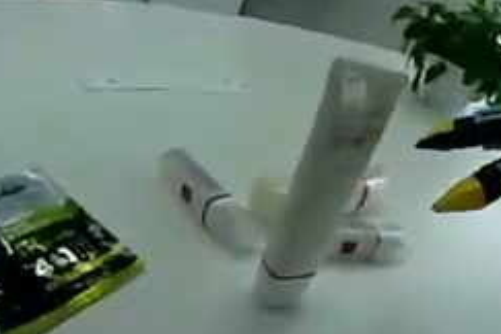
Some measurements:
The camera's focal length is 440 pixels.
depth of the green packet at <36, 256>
Approx. 0.279 metres.

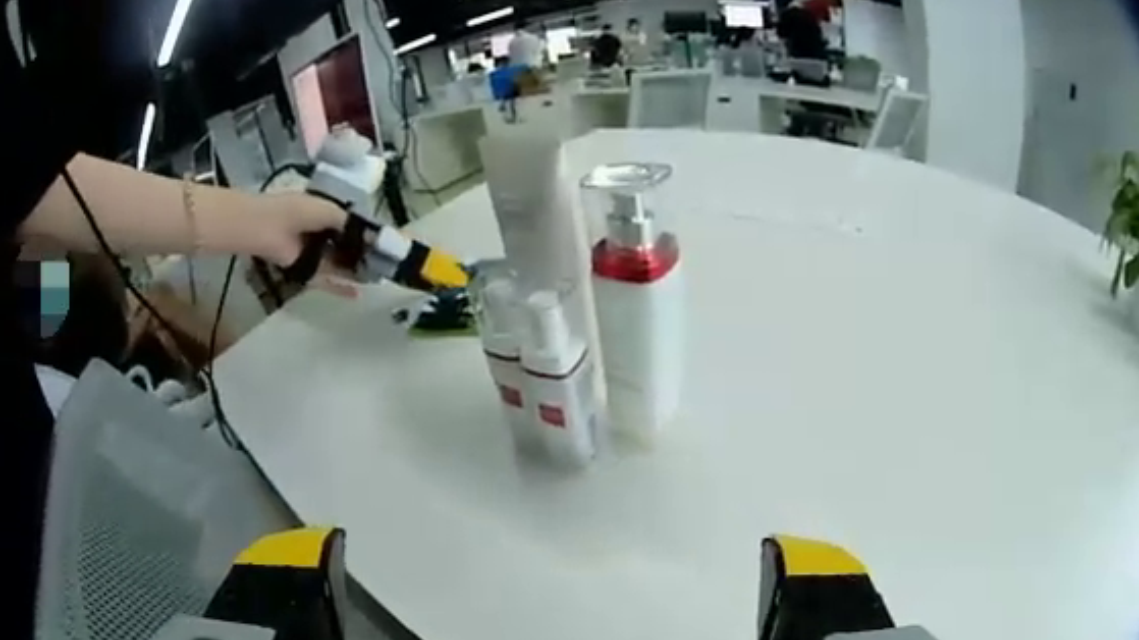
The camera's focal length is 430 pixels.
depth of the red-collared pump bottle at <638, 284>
Approx. 0.194 metres.

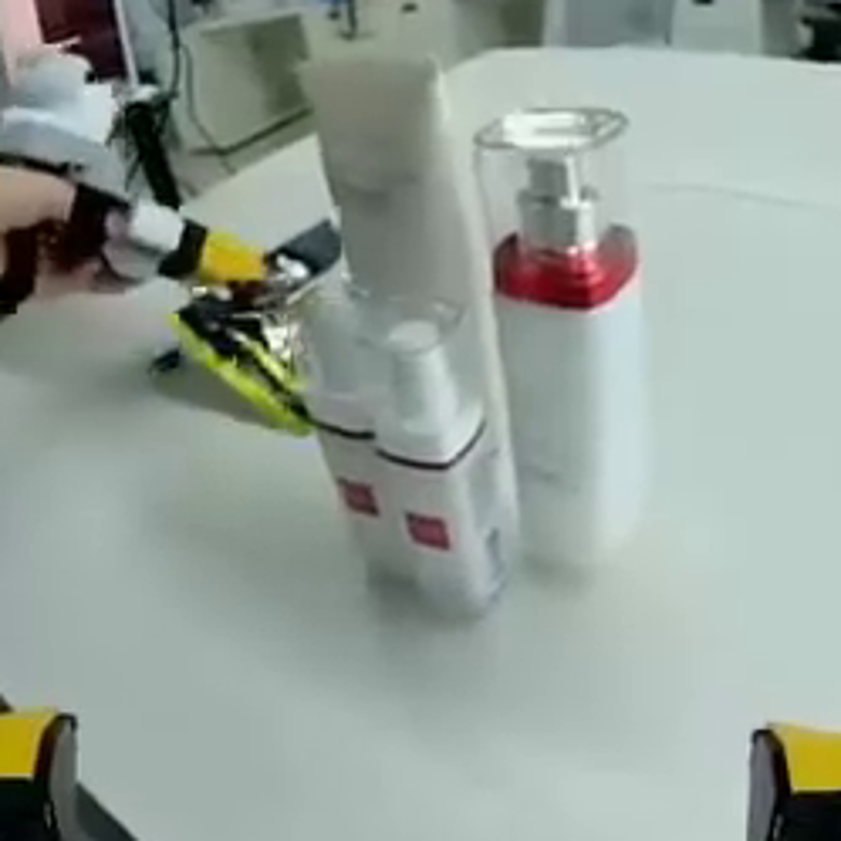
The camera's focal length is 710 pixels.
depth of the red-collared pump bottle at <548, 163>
Approx. 0.177 metres.

